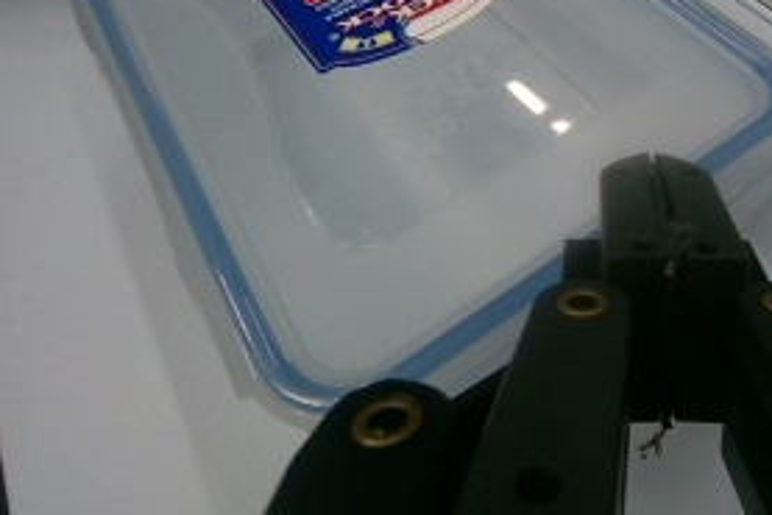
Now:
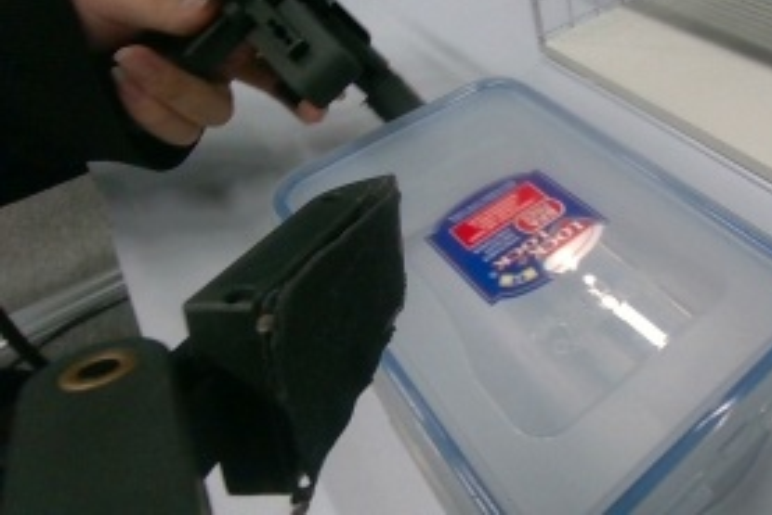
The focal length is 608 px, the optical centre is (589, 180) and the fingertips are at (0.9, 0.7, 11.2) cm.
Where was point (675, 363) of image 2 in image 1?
[563, 165]
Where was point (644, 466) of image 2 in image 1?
[496, 290]
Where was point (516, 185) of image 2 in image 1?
out of view
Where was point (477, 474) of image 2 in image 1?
[248, 283]
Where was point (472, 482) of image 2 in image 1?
[237, 294]
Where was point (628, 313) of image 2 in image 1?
[508, 96]
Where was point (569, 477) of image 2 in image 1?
[388, 299]
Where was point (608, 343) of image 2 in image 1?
[473, 132]
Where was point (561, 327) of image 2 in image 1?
[412, 107]
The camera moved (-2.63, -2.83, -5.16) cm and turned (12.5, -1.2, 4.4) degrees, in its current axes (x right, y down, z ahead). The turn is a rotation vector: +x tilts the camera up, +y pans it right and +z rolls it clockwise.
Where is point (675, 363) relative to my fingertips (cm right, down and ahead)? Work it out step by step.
Match in image 1: (563, 165)
Lens distortion: small
Without the rotation = (563, 165) rotated by (-12.5, 1.2, -4.4) degrees = (579, 301)
Shift in x = 579 − 675 = -96 px
Pixels from centre = 579 − 589 = -10 px
Depth = (focal length × move right − pixels from centre × move ahead) / shift = (608 × (-2.63) − (-10) × (-5.16)) / (-96) = (-1599.04 − 51.6) / (-96) = -1650.64 / (-96) = 17.2 cm
Right of the camera = (x − centre x) × depth / focal length = (675 − 589) × 17.2 / 608 = 2.4 cm
Down from the camera = (y − centre y) × depth / focal length = (363 − 180) × 17.2 / 608 = 5.2 cm
Offset = (right, down, depth) − fingertips = (2.4, 5.2, 17.2) − (0.9, 0.7, 11.2) = (1.5, 4.5, 6.0) cm
Between the fingers? no
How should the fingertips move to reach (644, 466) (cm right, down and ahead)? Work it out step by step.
Match in image 1: (496, 290)
Lens distortion: small
Without the rotation = (496, 290) rotated by (-12.5, 1.2, -4.4) degrees = (518, 441)
Shift in x = 518 − 644 = -126 px
Pixels from centre = 518 − 589 = -71 px
Depth = (focal length × move right − pixels from centre × move ahead) / shift = (608 × (-2.63) − (-71) × (-5.16)) / (-126) = (-1599.04 − 366.36) / (-126) = -1965.4 / (-126) = 15.6 cm
Right of the camera = (x − centre x) × depth / focal length = (644 − 589) × 15.6 / 608 = 1.4 cm
Down from the camera = (y − centre y) × depth / focal length = (466 − 180) × 15.6 / 608 = 7.3 cm
Offset = (right, down, depth) − fingertips = (1.4, 7.3, 15.6) − (0.9, 0.7, 11.2) = (0.5, 6.6, 4.4) cm
Between the fingers? no
